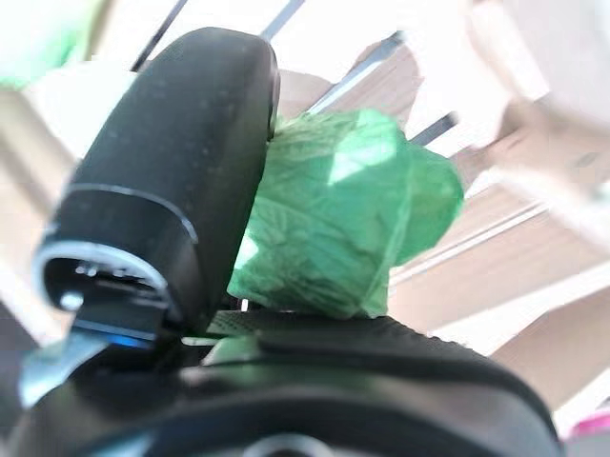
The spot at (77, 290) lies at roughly 4.9 centimetres from the camera.
